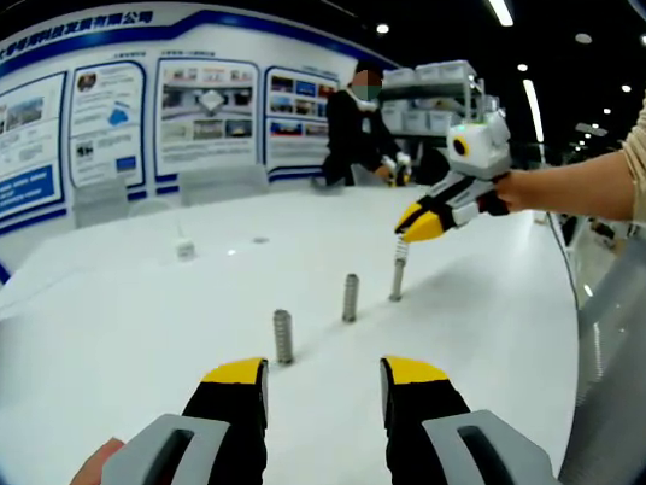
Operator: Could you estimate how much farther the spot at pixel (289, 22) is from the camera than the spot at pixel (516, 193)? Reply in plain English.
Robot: It's 168.0 cm farther away.
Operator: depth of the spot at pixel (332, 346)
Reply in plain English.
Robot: Estimated at 24.4 cm.
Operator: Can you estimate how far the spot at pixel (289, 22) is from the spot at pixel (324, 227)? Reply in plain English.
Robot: Roughly 263.5 cm.
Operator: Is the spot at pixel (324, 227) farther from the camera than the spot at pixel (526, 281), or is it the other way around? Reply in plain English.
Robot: The spot at pixel (324, 227), it's more distant.
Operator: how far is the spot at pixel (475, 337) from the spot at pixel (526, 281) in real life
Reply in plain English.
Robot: Roughly 22.6 cm.
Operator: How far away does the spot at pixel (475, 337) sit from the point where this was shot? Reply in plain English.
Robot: Maybe 24.1 cm.
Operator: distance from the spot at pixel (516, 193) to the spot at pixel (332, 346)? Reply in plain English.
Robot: approx 29.4 cm
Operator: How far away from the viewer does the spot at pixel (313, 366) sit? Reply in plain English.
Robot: Estimated at 21.8 cm.
